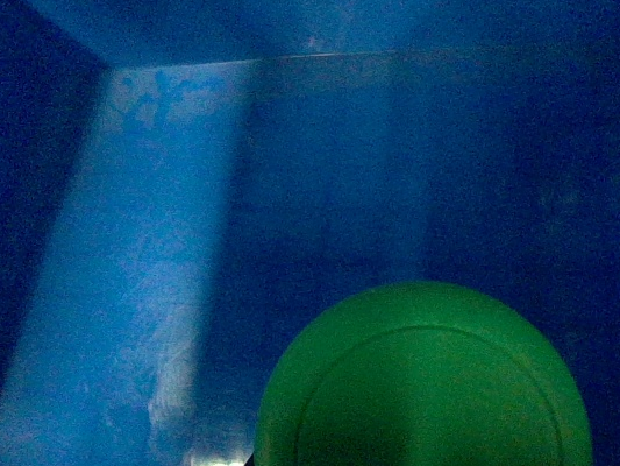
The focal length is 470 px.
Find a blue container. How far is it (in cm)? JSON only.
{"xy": [139, 287], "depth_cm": 28.9}
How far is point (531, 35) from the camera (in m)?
0.273
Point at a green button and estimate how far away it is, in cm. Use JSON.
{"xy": [423, 428], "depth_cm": 6.4}
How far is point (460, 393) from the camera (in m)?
0.064
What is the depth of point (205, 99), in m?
0.321
